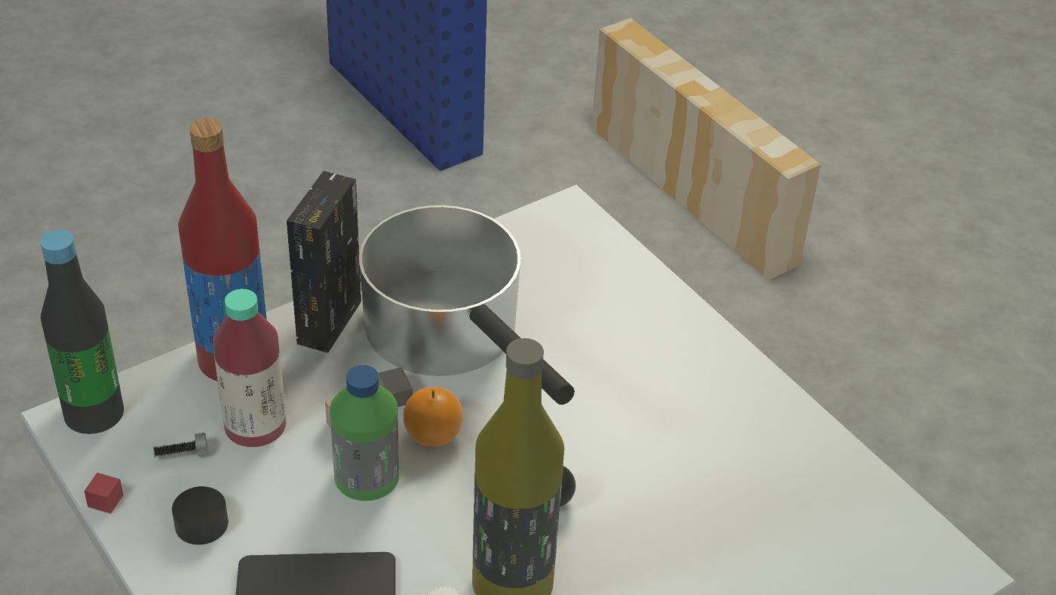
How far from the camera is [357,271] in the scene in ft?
5.562

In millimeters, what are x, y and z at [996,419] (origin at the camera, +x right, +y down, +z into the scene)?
(792, 206, 2652)

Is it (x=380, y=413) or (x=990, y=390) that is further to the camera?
(x=990, y=390)

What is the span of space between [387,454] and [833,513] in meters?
0.440

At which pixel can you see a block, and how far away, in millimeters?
(103, 493), 1490 millimeters

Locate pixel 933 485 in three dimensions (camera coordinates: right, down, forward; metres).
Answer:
(0.655, 0.303, 2.538)

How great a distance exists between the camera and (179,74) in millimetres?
3295

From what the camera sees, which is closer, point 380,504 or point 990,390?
point 380,504

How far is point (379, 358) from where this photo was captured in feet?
5.486

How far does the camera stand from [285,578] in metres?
1.446

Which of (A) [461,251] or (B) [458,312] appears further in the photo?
(A) [461,251]

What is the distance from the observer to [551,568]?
142.4 cm

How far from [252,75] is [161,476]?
1886 millimetres

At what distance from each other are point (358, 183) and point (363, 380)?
163.4cm

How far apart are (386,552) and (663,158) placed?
5.516 ft

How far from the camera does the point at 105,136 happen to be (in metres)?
3.129

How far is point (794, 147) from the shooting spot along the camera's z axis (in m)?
2.784

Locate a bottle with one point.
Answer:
(216, 242)

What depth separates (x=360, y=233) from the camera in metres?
2.941
